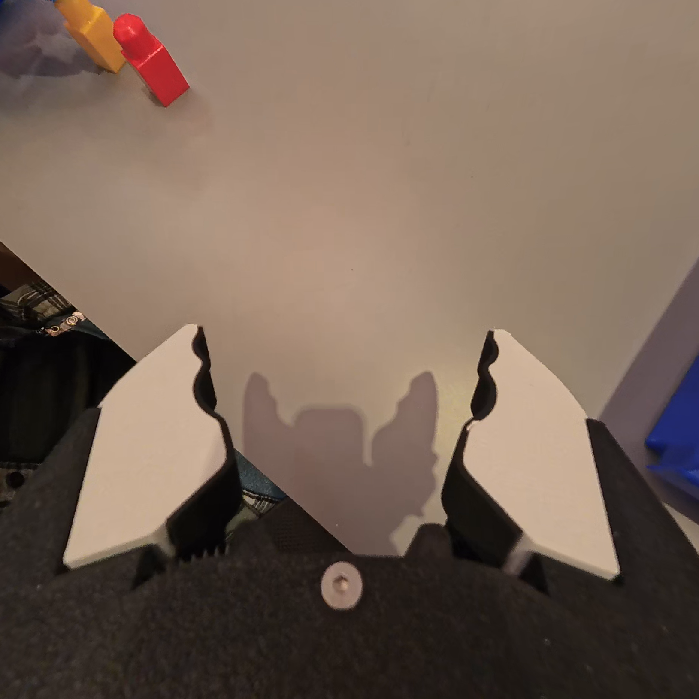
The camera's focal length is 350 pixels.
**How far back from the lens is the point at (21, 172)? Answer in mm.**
I'd say 338 millimetres.

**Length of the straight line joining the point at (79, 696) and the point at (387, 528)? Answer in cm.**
Estimated: 20.5 centimetres.

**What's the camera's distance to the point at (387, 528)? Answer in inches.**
8.7 inches.

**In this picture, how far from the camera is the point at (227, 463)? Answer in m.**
Around 0.071 metres.

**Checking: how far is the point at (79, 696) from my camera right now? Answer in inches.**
1.5 inches.

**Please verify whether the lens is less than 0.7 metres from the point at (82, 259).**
yes

